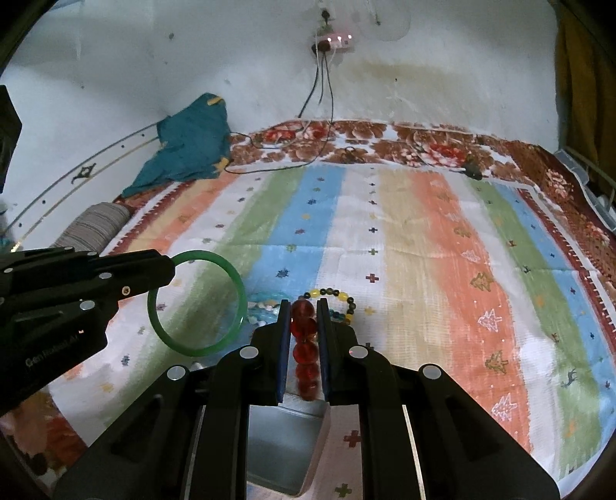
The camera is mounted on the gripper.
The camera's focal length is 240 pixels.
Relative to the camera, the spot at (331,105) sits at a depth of 87.6 cm.
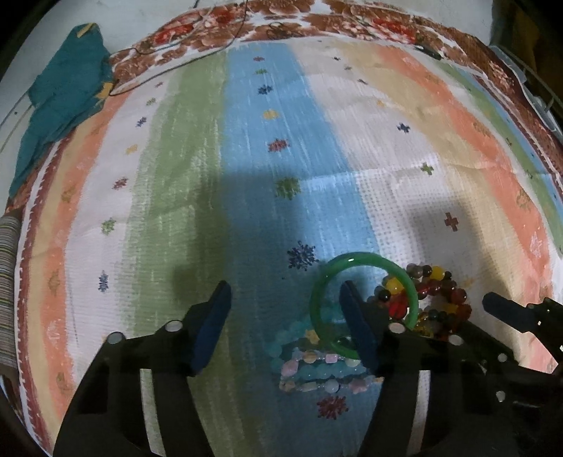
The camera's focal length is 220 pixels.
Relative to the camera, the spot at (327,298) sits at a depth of 14.5 cm.
